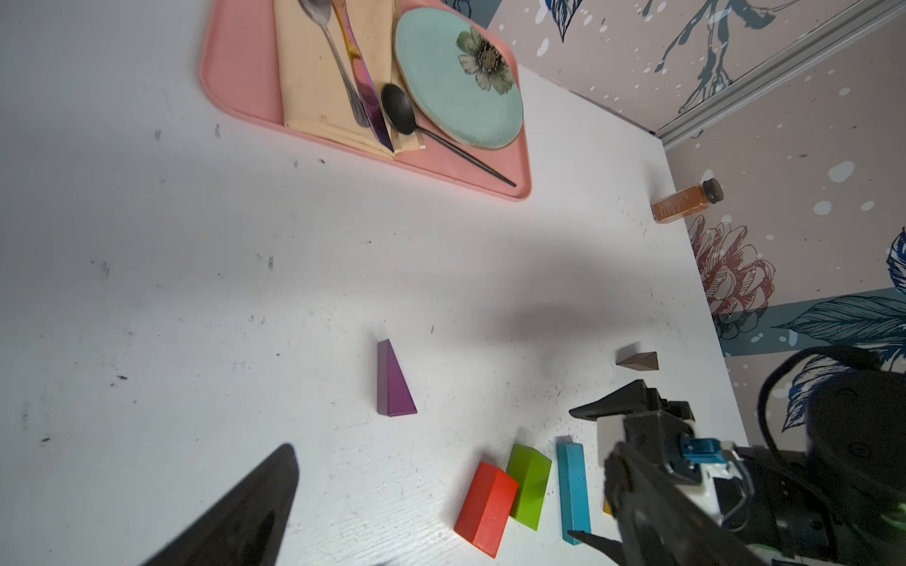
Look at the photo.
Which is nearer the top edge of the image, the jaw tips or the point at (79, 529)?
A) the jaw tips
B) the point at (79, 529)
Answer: A) the jaw tips
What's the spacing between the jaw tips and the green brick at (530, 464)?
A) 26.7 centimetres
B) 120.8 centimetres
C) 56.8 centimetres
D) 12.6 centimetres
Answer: A) 26.7 centimetres
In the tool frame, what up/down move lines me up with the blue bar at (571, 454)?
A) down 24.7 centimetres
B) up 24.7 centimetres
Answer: A) down 24.7 centimetres
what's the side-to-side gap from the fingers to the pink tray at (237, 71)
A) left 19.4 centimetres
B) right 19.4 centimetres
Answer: A) left 19.4 centimetres
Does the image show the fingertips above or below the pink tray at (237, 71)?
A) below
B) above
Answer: A) below
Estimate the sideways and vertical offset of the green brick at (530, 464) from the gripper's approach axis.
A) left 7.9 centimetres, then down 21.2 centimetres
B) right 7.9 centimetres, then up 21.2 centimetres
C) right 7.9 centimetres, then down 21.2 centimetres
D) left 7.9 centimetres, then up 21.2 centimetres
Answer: C) right 7.9 centimetres, then down 21.2 centimetres
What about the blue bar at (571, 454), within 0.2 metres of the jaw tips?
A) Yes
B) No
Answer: B) No
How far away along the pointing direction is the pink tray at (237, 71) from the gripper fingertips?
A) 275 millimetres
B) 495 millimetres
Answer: A) 275 millimetres
